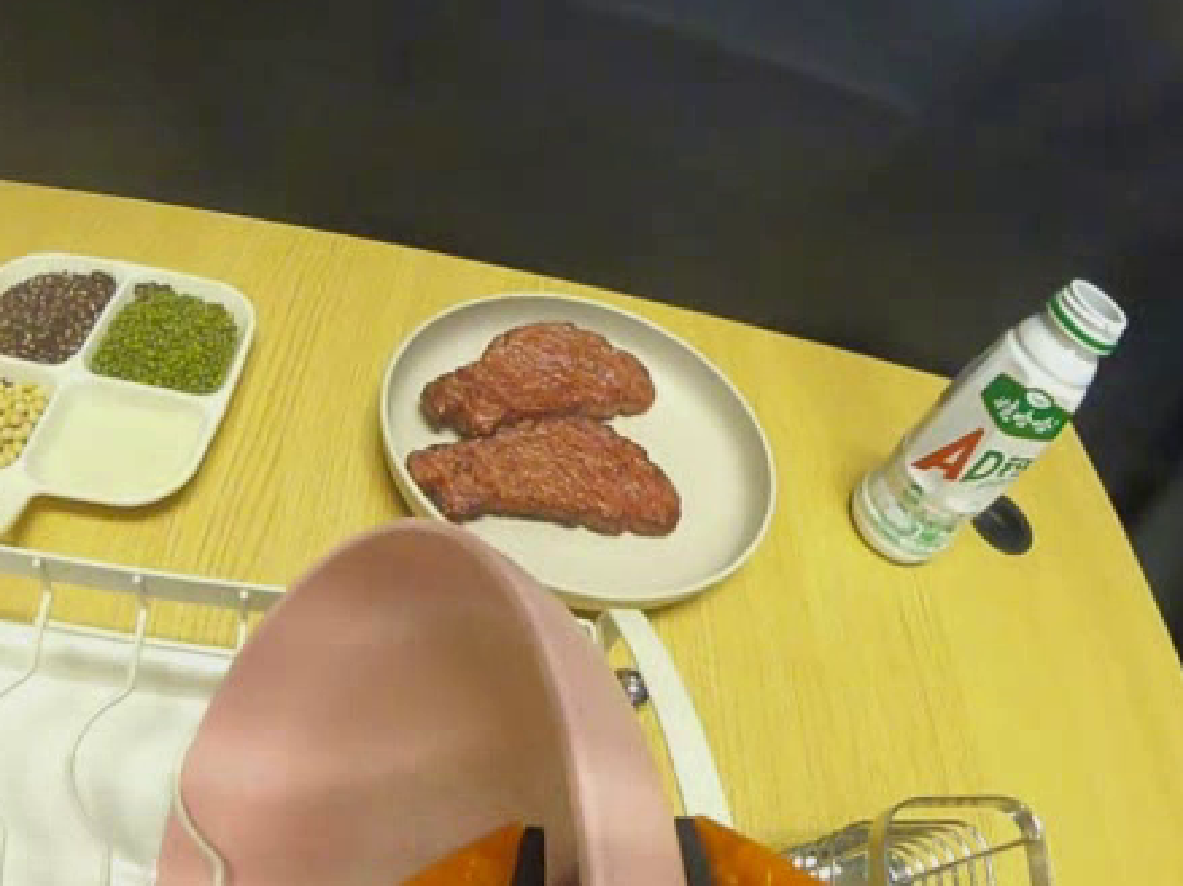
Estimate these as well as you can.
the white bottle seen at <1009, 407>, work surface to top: 19 centimeters
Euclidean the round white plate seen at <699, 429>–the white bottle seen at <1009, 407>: 17 centimeters
